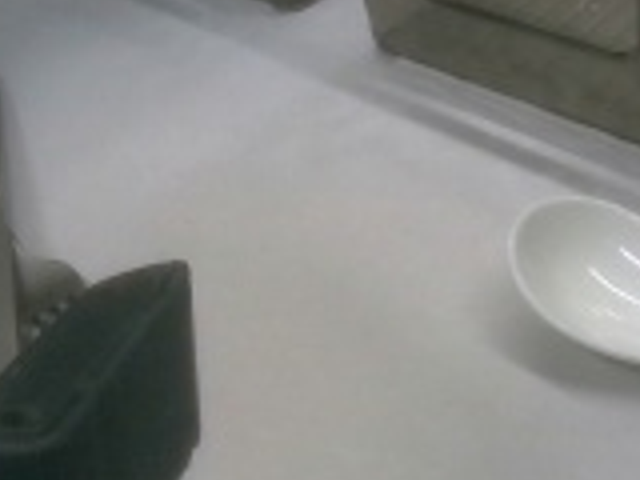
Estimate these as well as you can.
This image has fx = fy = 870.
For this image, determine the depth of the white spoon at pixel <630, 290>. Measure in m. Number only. 0.214
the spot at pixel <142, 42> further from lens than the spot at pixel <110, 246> Yes
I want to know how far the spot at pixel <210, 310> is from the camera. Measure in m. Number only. 0.252
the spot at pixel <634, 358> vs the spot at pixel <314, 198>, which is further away spot at pixel <314, 198>
